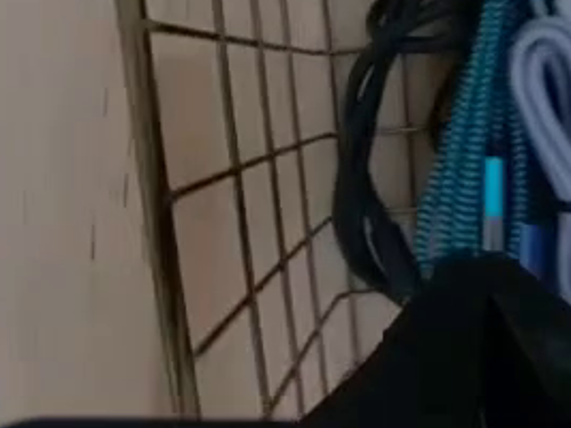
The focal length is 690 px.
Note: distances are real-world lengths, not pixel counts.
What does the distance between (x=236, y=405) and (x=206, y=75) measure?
118mm

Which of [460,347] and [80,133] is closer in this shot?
[460,347]

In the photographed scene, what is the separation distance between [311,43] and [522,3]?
7.6 centimetres

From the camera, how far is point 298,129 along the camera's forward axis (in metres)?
0.244

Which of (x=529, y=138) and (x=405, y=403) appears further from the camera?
(x=529, y=138)

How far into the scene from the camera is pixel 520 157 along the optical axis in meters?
0.196

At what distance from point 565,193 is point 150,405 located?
0.163 metres

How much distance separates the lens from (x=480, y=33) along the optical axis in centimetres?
19.4

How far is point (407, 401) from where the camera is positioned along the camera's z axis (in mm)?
62

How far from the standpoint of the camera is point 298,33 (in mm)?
239

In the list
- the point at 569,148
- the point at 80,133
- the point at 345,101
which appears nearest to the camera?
the point at 569,148

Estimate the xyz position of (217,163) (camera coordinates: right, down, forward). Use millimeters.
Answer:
(-22, -18, 248)

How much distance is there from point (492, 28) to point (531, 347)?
14.4cm

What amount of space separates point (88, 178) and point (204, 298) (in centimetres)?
5.7

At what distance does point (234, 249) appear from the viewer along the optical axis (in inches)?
9.93

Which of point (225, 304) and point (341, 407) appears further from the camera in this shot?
point (225, 304)

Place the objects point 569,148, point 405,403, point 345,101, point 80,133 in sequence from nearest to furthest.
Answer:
1. point 405,403
2. point 569,148
3. point 345,101
4. point 80,133

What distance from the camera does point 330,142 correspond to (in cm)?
24.4

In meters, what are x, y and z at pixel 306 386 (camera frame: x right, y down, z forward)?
(0.009, 0.063, 0.260)

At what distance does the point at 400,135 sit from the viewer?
24.2 cm

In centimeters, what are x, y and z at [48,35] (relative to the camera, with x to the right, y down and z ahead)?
(-7.7, -5.9, 24.4)

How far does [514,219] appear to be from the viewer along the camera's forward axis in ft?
0.652
